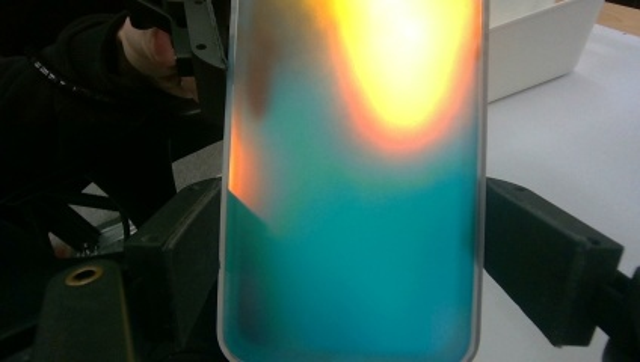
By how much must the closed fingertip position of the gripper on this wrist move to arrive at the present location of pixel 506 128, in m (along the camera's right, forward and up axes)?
(0.186, 0.228, 0.060)

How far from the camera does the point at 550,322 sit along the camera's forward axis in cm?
6.9

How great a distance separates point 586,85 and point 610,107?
0.044 meters

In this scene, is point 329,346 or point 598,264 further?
point 329,346

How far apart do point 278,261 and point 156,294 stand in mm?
30

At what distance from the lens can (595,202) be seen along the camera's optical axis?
0.852ft

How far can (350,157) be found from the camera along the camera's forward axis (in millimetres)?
84

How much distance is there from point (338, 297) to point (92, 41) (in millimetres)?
258

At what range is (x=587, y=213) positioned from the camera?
10.05 inches

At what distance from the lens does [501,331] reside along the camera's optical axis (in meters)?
0.213

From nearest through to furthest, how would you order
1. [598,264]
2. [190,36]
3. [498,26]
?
[598,264] < [190,36] < [498,26]

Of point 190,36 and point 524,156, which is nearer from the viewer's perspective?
point 190,36

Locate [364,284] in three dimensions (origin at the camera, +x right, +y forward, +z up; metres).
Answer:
(0.011, 0.083, -0.026)

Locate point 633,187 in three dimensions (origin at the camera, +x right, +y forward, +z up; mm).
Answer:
(251, 261, -6)

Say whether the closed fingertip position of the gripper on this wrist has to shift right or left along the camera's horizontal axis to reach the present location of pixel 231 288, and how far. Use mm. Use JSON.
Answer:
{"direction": "left", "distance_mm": 31}

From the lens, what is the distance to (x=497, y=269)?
0.274 ft

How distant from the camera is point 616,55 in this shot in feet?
1.251

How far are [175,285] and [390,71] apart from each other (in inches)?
2.76

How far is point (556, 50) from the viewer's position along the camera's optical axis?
33.8 cm

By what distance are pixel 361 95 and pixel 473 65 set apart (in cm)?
3.0

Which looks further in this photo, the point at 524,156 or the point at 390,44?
the point at 524,156

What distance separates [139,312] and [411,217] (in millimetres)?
63

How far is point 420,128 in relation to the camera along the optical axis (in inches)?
3.33

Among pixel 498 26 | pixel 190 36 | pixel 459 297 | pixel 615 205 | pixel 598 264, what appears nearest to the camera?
pixel 598 264

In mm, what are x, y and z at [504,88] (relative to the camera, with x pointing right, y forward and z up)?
(201, 354, 100)

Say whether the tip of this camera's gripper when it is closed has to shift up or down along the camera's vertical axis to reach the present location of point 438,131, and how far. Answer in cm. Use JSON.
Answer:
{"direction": "up", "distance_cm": 1.9}

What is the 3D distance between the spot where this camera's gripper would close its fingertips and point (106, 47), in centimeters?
22.0
